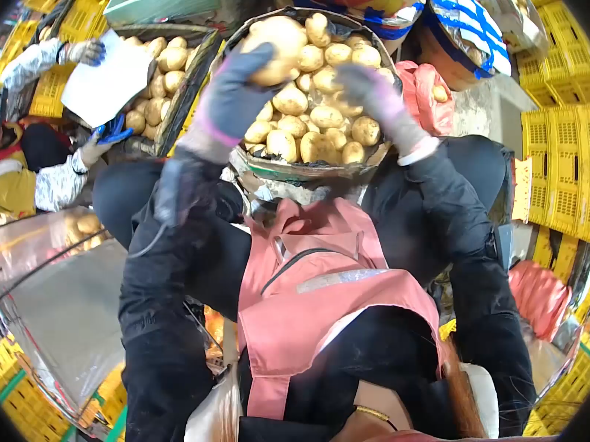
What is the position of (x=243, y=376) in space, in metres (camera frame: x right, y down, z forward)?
(-0.049, 0.151, 0.177)

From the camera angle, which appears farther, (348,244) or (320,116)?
(320,116)

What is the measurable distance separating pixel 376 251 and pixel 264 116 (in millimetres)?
415

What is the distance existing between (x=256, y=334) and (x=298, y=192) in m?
0.58

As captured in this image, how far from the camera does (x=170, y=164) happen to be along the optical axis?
18.2 centimetres

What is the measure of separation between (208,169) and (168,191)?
5.5cm

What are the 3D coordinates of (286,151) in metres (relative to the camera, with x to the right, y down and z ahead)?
(-0.020, -0.154, 0.484)

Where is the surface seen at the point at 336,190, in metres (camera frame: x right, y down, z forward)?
(0.140, -0.100, 0.746)

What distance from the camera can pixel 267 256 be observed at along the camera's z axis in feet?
1.43

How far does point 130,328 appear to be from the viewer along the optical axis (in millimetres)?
193

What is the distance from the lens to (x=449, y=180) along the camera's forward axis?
26.1 centimetres

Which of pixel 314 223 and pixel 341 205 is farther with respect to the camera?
pixel 314 223

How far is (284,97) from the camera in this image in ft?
1.65

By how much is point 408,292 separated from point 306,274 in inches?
7.67

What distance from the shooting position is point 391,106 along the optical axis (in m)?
0.27

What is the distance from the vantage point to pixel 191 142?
8.48 inches

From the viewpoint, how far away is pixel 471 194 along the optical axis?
0.860 feet

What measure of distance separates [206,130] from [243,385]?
0.847ft

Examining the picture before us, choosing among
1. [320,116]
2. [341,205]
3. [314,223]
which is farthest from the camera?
[314,223]

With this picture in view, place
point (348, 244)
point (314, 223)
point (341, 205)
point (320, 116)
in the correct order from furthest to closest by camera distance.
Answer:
point (314, 223) > point (341, 205) > point (320, 116) > point (348, 244)

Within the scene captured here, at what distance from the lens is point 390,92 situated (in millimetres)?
270

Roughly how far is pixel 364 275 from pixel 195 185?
23.5cm

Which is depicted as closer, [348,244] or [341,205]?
[348,244]
